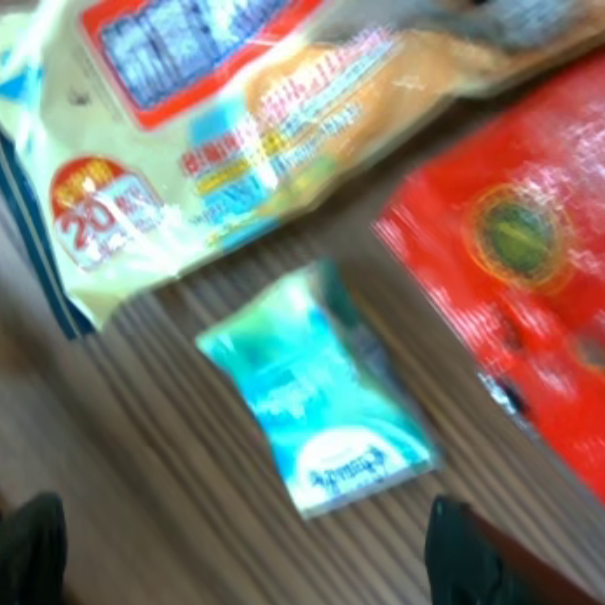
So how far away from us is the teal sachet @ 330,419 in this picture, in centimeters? About 17.7 cm
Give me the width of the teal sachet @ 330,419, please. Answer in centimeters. About 5.0 cm
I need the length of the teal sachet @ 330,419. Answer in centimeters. About 7.4 cm
